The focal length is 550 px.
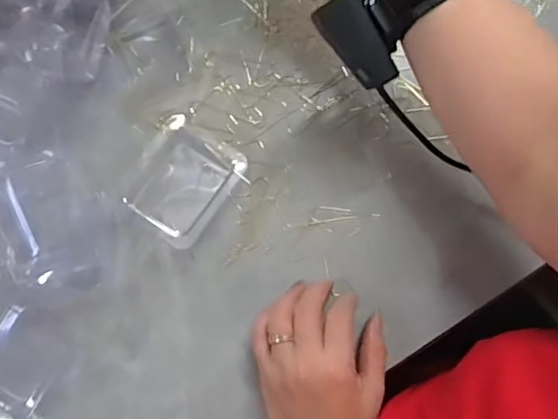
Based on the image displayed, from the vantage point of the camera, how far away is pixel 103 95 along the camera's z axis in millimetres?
464

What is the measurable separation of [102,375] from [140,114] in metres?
0.216

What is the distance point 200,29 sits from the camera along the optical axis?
0.496 m

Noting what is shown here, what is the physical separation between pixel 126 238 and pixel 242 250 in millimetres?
96

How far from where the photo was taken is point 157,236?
0.448 m

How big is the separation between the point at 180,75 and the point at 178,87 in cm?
1.1

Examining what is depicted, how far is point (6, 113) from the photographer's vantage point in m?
0.426

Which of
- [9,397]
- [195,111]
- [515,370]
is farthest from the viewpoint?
[195,111]

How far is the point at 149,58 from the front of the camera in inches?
19.02

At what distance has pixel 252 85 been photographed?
482mm

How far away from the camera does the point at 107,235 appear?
1.469 feet

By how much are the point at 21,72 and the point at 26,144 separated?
0.056 m

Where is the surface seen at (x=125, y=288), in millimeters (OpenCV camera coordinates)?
(-123, 63, 439)

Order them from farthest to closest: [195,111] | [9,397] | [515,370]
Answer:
[195,111] > [9,397] > [515,370]

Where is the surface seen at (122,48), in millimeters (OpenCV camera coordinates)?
(-138, -141, 482)

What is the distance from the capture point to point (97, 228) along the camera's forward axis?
44.7 cm

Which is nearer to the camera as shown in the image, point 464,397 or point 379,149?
point 464,397

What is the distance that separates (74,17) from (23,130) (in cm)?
10.0

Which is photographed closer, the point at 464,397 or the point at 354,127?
the point at 464,397

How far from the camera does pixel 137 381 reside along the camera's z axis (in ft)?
1.397

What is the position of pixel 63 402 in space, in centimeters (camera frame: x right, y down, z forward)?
(-16.7, 14.9, 42.4)

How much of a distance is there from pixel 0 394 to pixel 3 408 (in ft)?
0.035

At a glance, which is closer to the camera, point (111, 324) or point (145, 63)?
point (111, 324)
